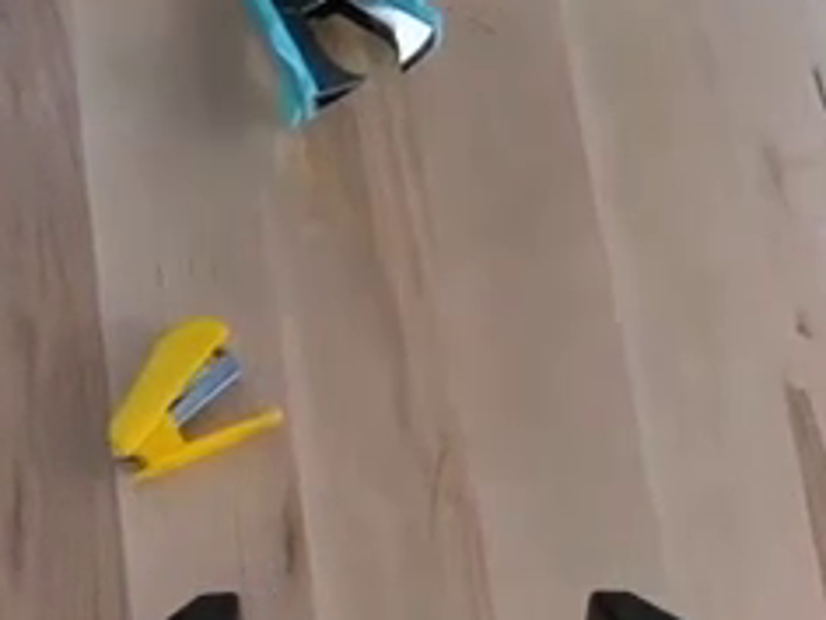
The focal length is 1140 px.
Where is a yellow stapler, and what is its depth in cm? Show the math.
Position in the image: (187, 373)
Opposite edges: (111, 433), (239, 369)
Span in pixels = √((239 − 111)² + (433 − 369)²) = 143 px
True span ≈ 3.5 cm
Distance = focal length × true span ÷ span in pixels = 1140 × 3.5 ÷ 143 = 27.9 cm
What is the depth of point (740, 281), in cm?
31.2
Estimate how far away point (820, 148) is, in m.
0.324
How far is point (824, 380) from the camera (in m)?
0.310
